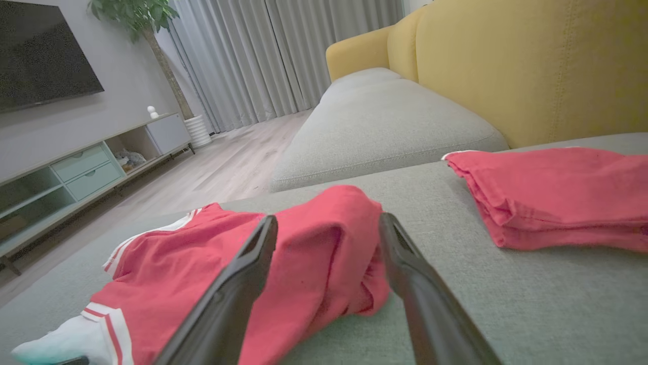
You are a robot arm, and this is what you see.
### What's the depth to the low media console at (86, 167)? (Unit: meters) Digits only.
1.76

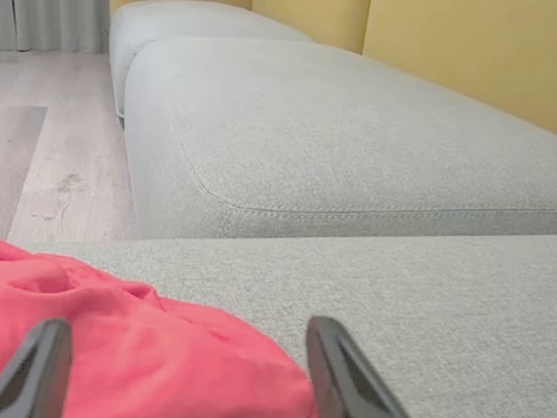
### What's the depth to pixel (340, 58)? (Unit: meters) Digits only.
1.30

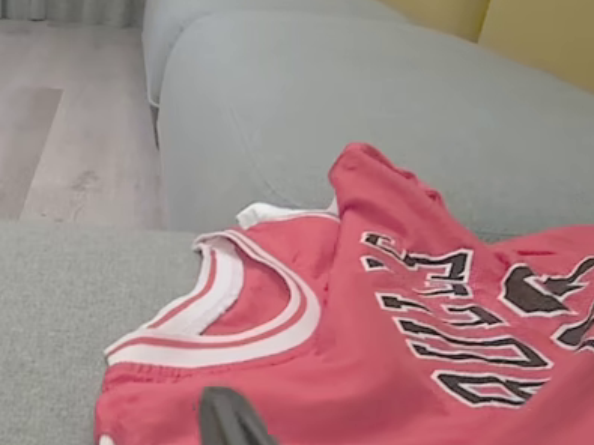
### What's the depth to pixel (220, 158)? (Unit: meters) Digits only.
0.83

